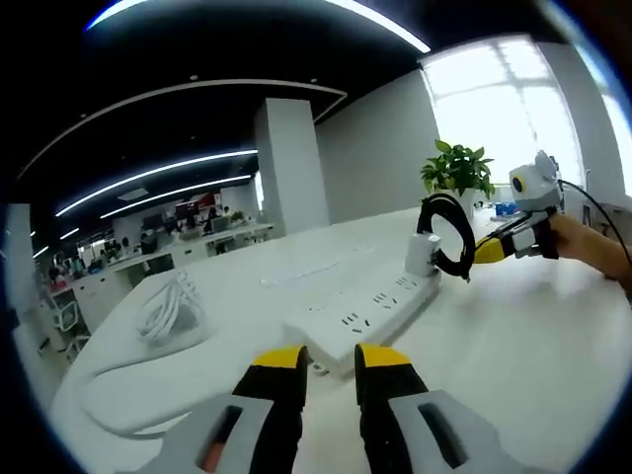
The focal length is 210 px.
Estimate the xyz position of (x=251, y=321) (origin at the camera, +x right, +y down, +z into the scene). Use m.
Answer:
(-0.102, 0.098, 0.258)

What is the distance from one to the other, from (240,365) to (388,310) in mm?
156

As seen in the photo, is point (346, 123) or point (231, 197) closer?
point (346, 123)

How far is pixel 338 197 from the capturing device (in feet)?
11.39

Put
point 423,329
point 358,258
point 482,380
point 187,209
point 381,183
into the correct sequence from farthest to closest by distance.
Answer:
point 187,209 → point 381,183 → point 358,258 → point 423,329 → point 482,380

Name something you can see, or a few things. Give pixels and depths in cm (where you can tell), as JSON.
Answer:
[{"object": "white charger", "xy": [423, 254], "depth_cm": 22.9}, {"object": "potted plant", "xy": [457, 168], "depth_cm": 69.8}, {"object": "white power strip", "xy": [367, 308], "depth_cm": 19.3}, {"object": "white desk", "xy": [533, 346]}, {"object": "coiled white cable", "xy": [168, 308]}]

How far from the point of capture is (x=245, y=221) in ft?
15.40

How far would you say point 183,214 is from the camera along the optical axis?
4.01 metres

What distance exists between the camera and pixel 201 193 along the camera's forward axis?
179.65 inches

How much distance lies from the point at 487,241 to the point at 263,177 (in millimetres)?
3048

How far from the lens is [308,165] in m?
2.67

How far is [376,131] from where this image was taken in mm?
2456

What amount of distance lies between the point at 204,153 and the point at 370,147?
11.440 feet

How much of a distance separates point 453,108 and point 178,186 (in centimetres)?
583.9

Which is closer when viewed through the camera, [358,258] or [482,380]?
[482,380]

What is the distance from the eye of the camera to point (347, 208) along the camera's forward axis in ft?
11.06

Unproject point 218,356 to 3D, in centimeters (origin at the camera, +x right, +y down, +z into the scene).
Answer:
(-11.8, 11.7, 18.4)

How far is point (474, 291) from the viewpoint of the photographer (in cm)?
22.1
